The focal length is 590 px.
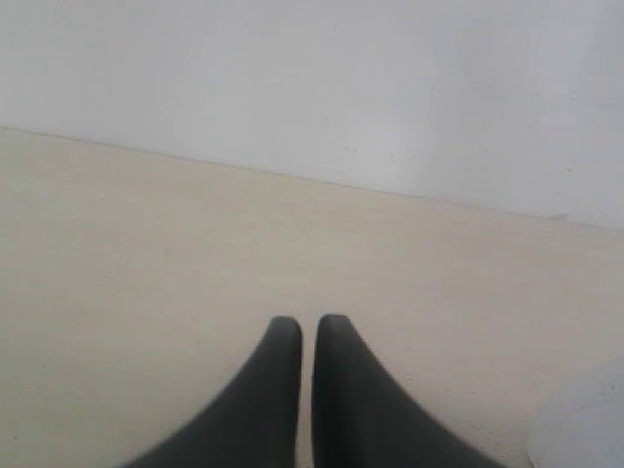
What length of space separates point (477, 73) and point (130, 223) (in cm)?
40.1

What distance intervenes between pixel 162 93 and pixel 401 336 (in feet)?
1.251

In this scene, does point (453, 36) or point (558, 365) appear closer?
point (558, 365)

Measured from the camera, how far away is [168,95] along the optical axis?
0.660 meters

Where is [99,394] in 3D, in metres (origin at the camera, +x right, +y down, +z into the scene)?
(-0.133, 0.100, 0.376)

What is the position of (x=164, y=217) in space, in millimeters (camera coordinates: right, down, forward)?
(-143, -16, 575)

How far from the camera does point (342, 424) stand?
77 millimetres

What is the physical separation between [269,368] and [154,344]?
35.1cm

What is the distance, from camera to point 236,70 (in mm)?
645

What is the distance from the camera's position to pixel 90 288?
0.464 metres

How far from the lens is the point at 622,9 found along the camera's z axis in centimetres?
62.0

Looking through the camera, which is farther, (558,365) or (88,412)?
(558,365)

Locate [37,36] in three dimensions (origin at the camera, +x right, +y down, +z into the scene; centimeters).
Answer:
(-28.7, -20.7, 62.6)

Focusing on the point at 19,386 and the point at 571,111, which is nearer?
the point at 19,386

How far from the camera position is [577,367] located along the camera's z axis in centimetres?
49.0

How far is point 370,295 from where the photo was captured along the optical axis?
52.5 centimetres

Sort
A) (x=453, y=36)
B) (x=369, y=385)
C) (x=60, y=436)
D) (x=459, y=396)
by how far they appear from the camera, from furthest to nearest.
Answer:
(x=453, y=36), (x=459, y=396), (x=60, y=436), (x=369, y=385)

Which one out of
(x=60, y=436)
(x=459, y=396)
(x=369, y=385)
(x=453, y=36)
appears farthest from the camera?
(x=453, y=36)

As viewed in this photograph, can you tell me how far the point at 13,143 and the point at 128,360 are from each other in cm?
36.8

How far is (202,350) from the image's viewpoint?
425mm

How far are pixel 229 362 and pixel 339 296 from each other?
0.425ft

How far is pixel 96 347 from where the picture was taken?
41.0cm

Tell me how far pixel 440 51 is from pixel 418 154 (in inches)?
4.78
